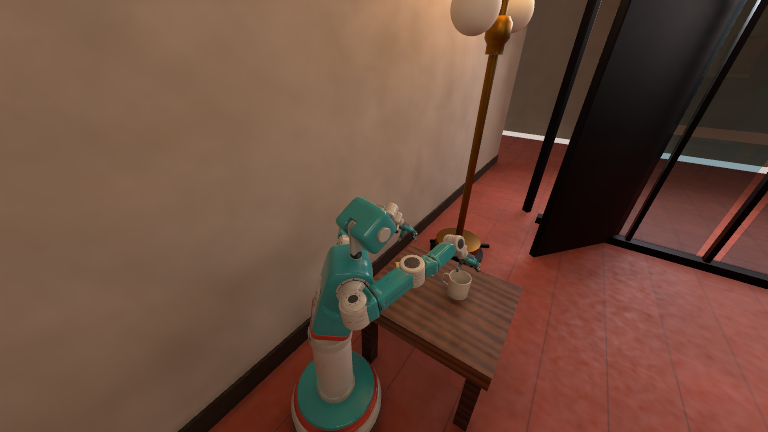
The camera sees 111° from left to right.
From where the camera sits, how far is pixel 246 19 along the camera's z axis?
0.826 meters

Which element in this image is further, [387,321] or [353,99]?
[353,99]

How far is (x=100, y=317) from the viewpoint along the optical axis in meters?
0.751

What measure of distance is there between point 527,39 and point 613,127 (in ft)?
16.882

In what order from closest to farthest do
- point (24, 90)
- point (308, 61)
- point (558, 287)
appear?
1. point (24, 90)
2. point (308, 61)
3. point (558, 287)

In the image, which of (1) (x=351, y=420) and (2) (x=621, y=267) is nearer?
(1) (x=351, y=420)

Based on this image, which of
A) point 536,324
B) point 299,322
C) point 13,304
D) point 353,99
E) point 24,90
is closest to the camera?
point 24,90

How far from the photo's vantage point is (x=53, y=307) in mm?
668

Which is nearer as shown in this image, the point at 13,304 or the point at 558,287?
the point at 13,304

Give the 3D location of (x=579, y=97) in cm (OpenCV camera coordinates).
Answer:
(401.4, -243.3, 553.8)

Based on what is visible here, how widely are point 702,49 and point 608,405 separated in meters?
2.218

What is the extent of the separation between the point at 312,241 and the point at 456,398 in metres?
1.038

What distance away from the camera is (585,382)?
4.523ft

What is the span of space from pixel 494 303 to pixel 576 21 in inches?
254.90

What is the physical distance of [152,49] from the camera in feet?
2.214

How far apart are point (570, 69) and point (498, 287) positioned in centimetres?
211.7

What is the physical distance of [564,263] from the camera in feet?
7.234

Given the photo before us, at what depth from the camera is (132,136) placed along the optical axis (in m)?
0.693

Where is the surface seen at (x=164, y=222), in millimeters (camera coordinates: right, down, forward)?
(-659, 20, 809)

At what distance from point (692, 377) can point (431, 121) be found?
2.116 meters

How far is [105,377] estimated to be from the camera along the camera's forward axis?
0.804 m

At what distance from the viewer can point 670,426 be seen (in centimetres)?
121.7

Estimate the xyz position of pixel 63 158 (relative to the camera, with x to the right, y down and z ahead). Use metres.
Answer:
(-0.723, -0.130, 0.609)
